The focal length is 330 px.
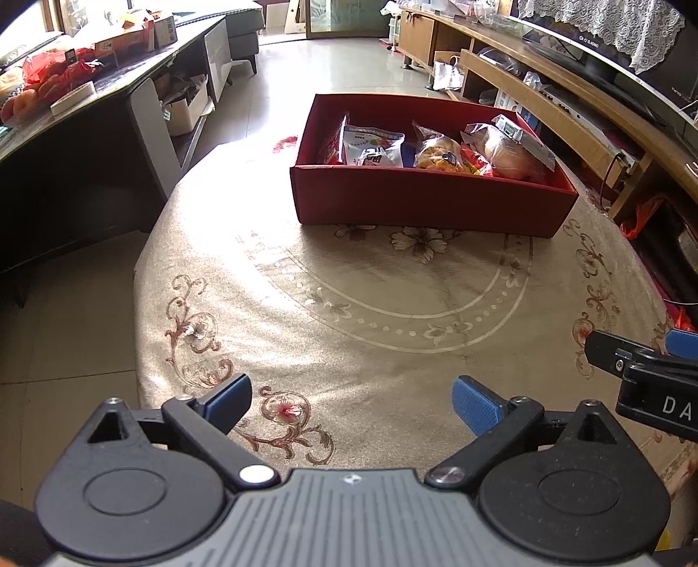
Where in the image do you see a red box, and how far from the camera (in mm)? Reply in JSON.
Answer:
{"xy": [428, 203], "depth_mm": 280}

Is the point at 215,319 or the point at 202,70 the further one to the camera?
the point at 202,70

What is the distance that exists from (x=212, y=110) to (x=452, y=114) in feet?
2.553

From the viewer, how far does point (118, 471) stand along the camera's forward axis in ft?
0.160

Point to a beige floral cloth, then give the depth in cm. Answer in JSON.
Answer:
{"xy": [393, 305], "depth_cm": 26.4}

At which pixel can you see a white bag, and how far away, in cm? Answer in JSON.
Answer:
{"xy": [373, 146], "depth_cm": 31.0}

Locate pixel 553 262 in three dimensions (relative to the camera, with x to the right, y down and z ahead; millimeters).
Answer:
(212, -43, 294)

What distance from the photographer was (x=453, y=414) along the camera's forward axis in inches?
8.58

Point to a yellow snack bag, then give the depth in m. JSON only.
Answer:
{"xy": [436, 153], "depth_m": 0.312}

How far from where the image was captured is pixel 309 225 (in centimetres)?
31.0

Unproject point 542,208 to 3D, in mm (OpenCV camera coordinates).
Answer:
(188, -93, 273)

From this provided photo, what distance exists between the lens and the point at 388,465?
19.9cm

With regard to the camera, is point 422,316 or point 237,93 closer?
point 422,316

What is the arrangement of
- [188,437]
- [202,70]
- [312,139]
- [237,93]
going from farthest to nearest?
[237,93] → [202,70] → [312,139] → [188,437]

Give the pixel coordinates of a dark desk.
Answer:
(79, 131)

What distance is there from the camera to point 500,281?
279mm

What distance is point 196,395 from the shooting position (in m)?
0.218

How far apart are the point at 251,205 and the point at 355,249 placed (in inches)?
5.06

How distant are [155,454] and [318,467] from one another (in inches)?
6.27

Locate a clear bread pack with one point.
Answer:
[506, 148]

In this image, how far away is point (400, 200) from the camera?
10.96 inches

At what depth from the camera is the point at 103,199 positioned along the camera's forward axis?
0.443m

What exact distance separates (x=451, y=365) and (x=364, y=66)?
176.0 cm
